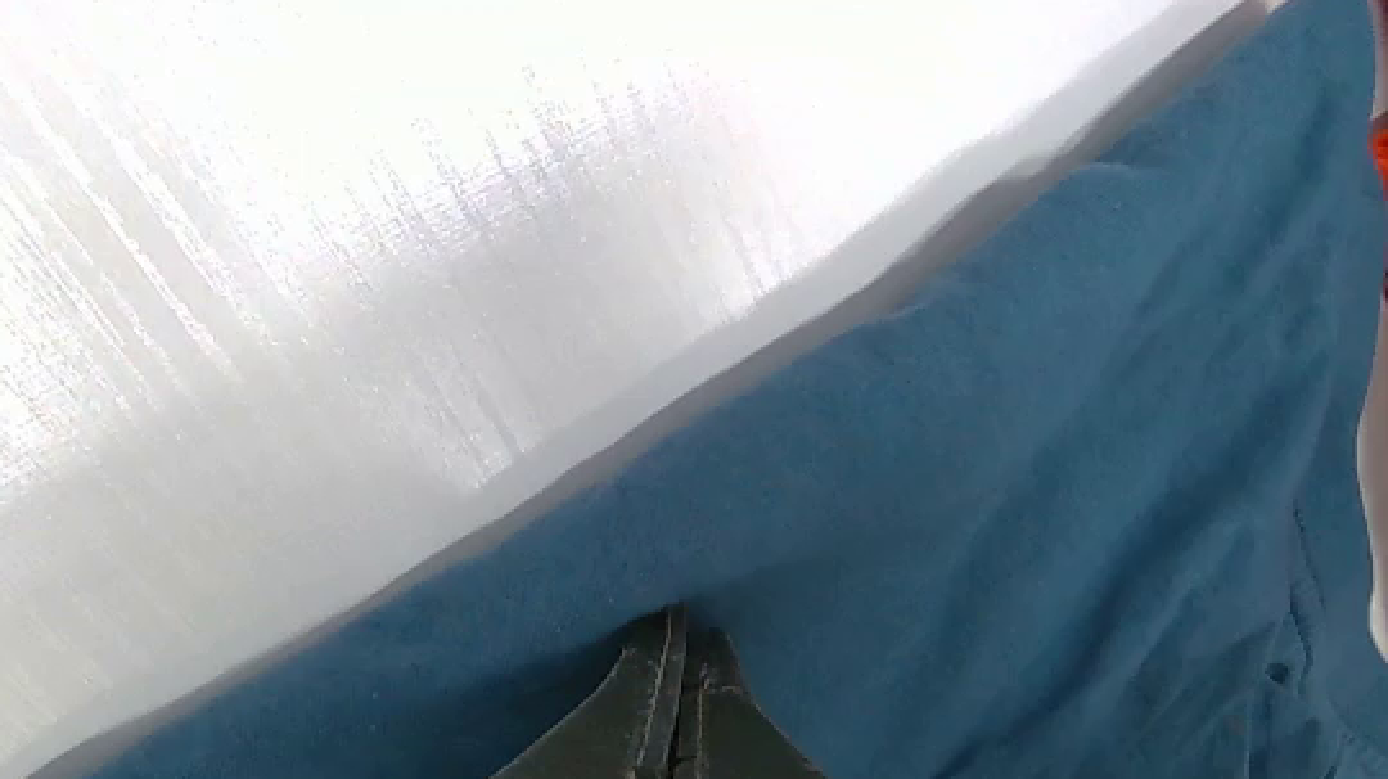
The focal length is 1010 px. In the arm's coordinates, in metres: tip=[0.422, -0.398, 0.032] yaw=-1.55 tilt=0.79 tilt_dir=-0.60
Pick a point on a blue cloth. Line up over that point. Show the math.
Blue cloth: pixel (1024, 548)
Where the gripper would land: (683, 641)
Error right in the picture ≈ 0.058 m
Error up in the picture ≈ 0.008 m
Picture right, in the arm's axes = (cos(yaw), sin(yaw)) = (cos(-1.55), sin(-1.55)) = (0.021, -1.000)
Picture up, in the arm's axes = (-sin(yaw), cos(yaw)) = (1.000, 0.021)
Move = error right × picture right + error up × picture up = 0.058 × (0.021, -1.000) + 0.008 × (1.000, 0.021) = (0.009, -0.058) m
Goal = tip + move = (0.422, -0.398) + (0.009, -0.058) = (0.431, -0.456) m
Distance to move = √(0.009² + (-0.058)²) = 0.059 m
Already lined up (within 0.02 m)? 0.059 ≥ 0.02, so no
